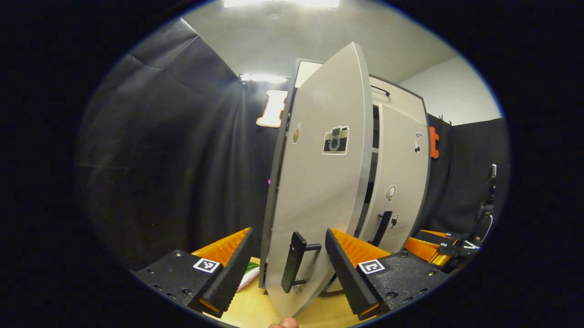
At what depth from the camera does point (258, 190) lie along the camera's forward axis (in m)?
0.91

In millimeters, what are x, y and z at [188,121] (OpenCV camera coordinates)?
(-424, -209, 466)

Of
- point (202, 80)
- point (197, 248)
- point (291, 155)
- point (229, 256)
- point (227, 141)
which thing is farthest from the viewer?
point (227, 141)

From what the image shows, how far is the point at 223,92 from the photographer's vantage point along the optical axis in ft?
2.21

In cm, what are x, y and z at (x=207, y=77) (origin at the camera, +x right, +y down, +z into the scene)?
(-39.1, -46.9, 47.6)

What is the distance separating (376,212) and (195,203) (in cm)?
77.3

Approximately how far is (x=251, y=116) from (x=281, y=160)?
0.73 metres

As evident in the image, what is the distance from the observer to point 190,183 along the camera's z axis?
556 mm

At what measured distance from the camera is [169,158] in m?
0.39

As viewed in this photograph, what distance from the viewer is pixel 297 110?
12.48 inches

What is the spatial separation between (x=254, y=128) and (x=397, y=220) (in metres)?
0.94

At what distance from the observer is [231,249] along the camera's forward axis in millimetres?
88

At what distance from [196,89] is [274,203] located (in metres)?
0.60

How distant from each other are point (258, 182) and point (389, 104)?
84.0 centimetres

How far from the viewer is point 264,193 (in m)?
0.91

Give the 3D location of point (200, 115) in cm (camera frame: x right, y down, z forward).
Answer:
(-41.8, -26.8, 54.1)

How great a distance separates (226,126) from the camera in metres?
0.84

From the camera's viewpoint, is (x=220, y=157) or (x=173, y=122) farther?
(x=220, y=157)

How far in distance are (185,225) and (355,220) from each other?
2.373 feet

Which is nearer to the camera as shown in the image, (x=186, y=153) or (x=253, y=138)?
(x=186, y=153)

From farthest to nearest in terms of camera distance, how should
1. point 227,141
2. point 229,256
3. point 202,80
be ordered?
point 227,141 > point 202,80 > point 229,256

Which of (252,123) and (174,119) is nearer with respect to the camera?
(174,119)

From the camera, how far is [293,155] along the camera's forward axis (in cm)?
29.1
